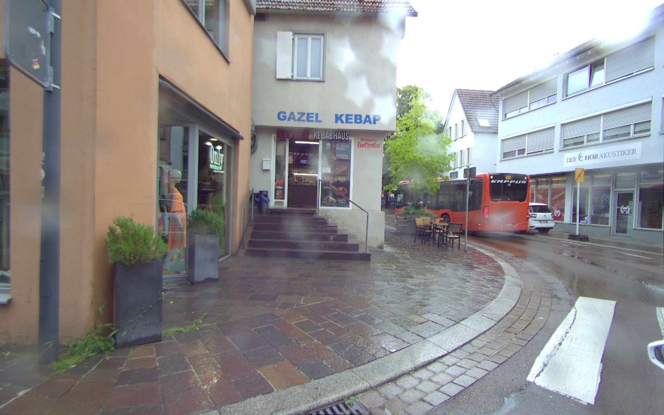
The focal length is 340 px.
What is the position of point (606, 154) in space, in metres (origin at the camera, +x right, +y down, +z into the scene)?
(12.28, -2.41, 15.40)

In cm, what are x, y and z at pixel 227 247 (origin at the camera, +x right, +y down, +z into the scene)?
(-256, 87, 813)

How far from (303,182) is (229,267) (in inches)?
340

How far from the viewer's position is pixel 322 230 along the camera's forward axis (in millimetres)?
8994

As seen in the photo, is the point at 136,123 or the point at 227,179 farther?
the point at 227,179

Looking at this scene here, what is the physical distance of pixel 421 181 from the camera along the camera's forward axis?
15466mm

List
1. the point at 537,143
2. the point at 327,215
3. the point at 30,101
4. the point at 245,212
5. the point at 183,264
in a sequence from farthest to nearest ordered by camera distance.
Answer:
1. the point at 537,143
2. the point at 327,215
3. the point at 245,212
4. the point at 183,264
5. the point at 30,101

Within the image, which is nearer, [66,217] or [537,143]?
[66,217]

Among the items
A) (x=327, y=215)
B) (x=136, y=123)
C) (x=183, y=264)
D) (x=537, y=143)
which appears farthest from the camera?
(x=537, y=143)

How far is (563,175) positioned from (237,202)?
19.5 meters

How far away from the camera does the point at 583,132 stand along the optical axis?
17.7 meters

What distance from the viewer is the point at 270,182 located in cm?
1053

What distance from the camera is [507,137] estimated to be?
2338 centimetres

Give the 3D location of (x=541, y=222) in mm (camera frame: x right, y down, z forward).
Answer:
(10898, 646, 17902)

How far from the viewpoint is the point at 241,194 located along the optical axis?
28.8ft

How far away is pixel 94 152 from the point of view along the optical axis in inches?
129

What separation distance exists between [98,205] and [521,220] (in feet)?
55.5

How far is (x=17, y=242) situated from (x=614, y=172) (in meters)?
23.3

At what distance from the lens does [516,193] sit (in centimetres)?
1568

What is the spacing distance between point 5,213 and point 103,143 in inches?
41.9

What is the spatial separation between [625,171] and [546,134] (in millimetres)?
4238

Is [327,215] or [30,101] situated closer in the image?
[30,101]

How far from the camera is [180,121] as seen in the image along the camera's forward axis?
578 cm
